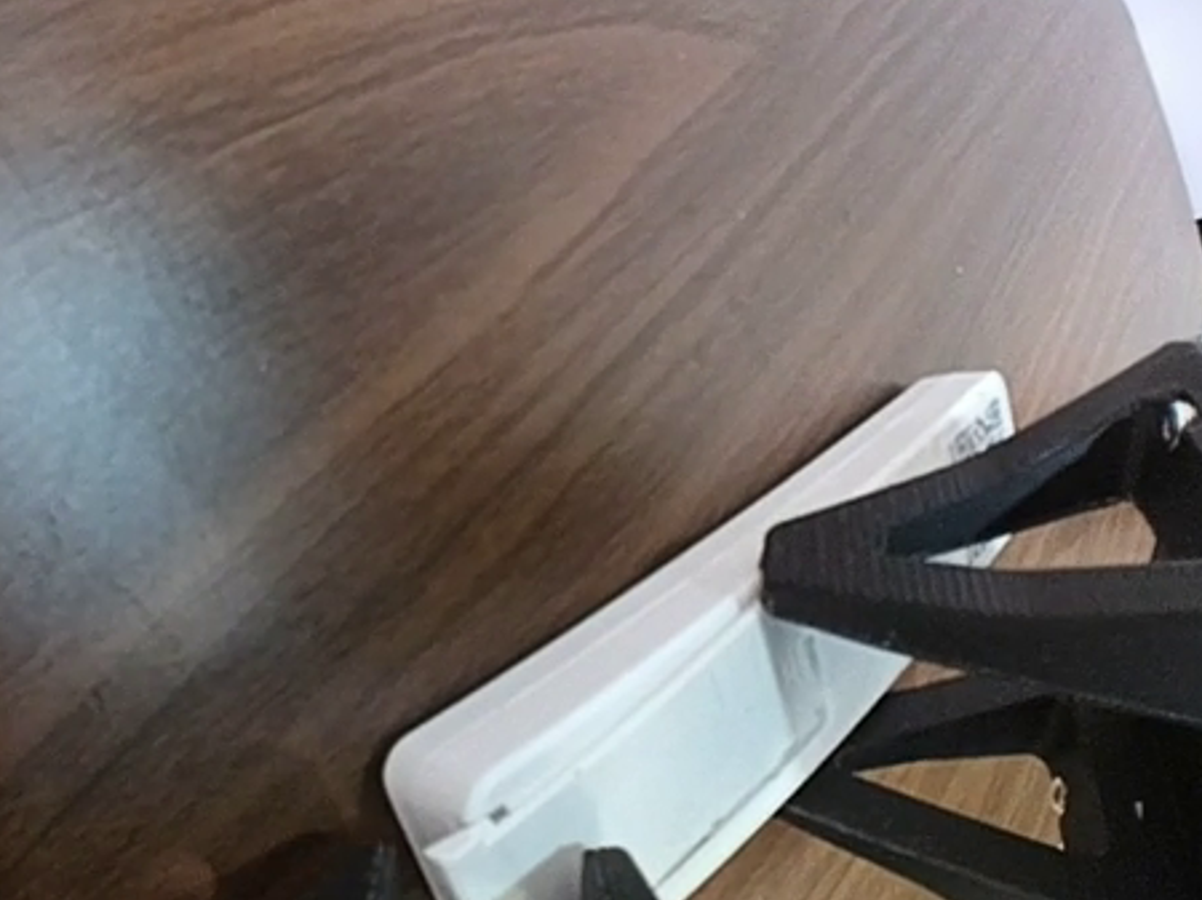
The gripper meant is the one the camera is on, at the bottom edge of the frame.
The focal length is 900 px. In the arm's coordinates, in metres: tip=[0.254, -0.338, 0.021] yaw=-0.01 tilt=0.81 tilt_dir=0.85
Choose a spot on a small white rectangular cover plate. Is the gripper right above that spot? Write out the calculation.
Small white rectangular cover plate: at (655, 733)
Where the gripper would land: (489, 885)
Offset right in the picture: about 0.020 m
Offset up in the picture: about 0.017 m
Picture right, in the arm's axes = (cos(yaw), sin(yaw)) = (cos(-0.01), sin(-0.01)) = (1.000, -0.010)
Picture up, in the arm's axes = (-sin(yaw), cos(yaw)) = (0.010, 1.000)
Move = offset right * picture right + offset up * picture up = 0.020 * (1.000, -0.010) + 0.017 * (0.010, 1.000) = (0.020, 0.017) m
New position = tip + move = (0.254, -0.338) + (0.020, 0.017) = (0.274, -0.321) m
Length of the move = sqrt(0.020^2 + 0.017^2) = 0.026 m
Lined up (within 0.02 m)? 0.026 >= 0.02, so no
